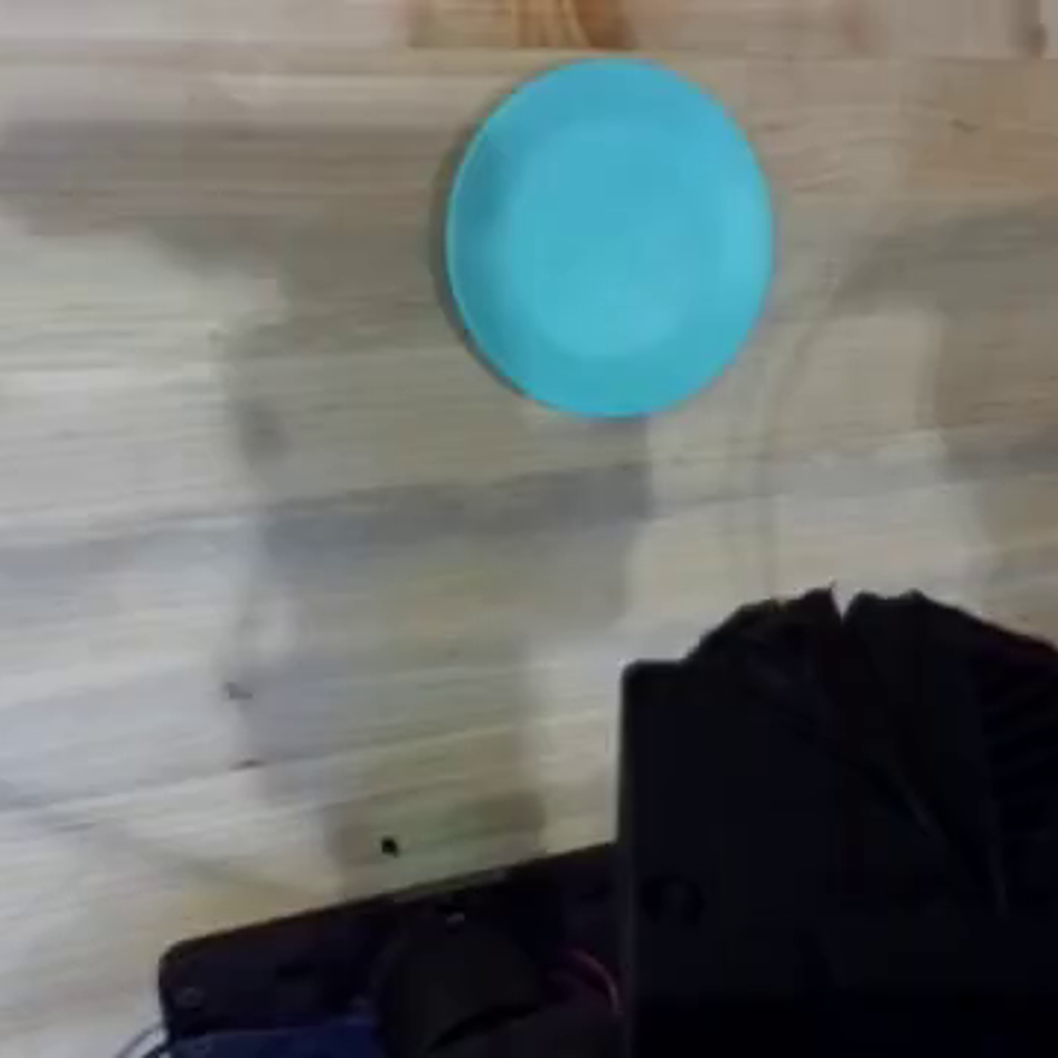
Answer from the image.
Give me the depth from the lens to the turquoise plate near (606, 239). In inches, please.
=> That's 14.0in.
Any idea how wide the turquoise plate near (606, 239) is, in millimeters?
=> Something like 115mm.
